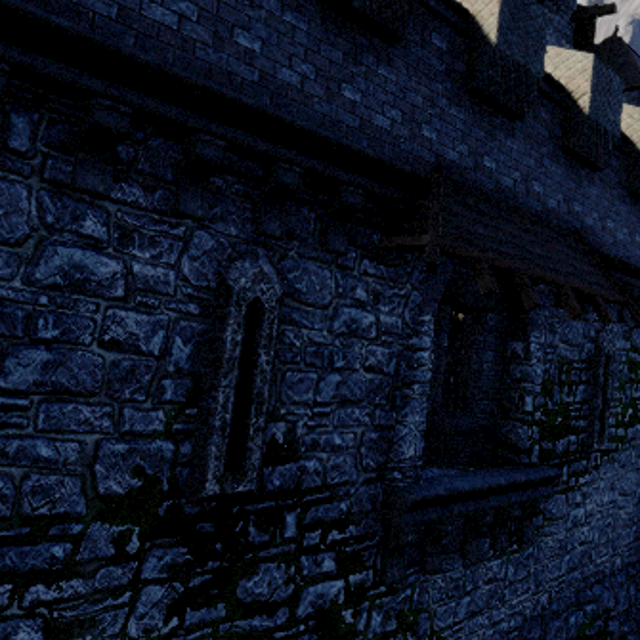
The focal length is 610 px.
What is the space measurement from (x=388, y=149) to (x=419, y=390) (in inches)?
137

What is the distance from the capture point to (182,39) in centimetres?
609

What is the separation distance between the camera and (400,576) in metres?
8.82

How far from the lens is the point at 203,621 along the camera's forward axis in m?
7.19

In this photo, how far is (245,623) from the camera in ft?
24.8

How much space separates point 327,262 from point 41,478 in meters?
3.87

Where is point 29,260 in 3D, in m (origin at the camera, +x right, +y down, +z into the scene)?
(-2.51, -0.55, 5.82)

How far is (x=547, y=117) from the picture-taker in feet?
34.0

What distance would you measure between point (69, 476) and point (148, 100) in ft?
11.8

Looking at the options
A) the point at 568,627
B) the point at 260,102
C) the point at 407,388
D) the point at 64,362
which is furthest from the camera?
the point at 568,627

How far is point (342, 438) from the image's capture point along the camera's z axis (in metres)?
8.30

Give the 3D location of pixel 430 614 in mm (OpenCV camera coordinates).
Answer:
(1799, 4586, 9718)

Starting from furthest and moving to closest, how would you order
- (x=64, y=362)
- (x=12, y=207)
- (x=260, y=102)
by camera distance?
(x=260, y=102) > (x=64, y=362) > (x=12, y=207)

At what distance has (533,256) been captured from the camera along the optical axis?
9.25 m

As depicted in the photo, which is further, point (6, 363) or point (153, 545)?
point (153, 545)

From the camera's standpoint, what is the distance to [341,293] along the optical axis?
8.11 metres

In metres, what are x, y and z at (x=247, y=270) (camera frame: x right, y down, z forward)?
(-0.77, -0.58, 7.06)

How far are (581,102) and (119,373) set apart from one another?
908 centimetres

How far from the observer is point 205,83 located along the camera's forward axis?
20.4ft

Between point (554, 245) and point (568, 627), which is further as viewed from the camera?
point (568, 627)

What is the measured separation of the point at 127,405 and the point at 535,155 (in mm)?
7761

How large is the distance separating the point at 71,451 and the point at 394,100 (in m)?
5.57
